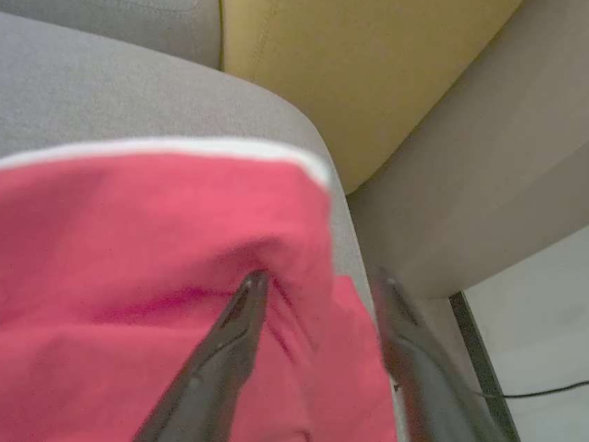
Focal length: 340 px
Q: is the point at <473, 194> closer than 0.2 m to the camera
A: no
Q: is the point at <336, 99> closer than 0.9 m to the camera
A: yes
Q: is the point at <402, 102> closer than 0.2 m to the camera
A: no
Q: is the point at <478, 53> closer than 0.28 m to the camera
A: no
